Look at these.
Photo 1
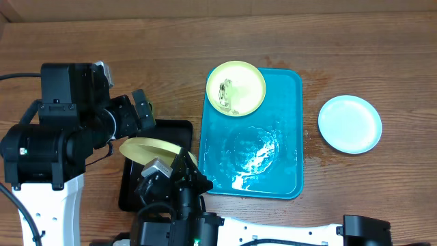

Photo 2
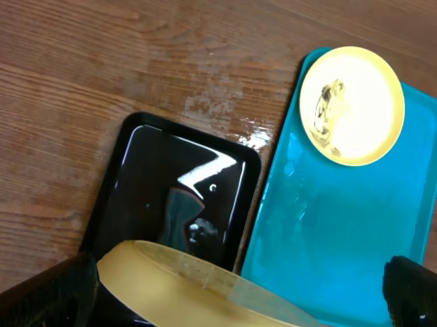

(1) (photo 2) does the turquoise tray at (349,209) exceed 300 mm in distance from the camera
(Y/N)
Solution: Y
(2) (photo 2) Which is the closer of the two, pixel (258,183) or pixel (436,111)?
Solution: Pixel (258,183)
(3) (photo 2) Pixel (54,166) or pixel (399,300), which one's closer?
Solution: Pixel (399,300)
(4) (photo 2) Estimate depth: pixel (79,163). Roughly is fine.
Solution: 391 mm
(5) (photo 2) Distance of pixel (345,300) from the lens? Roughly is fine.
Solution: 450 mm
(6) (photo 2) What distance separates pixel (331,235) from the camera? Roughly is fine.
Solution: 453 mm
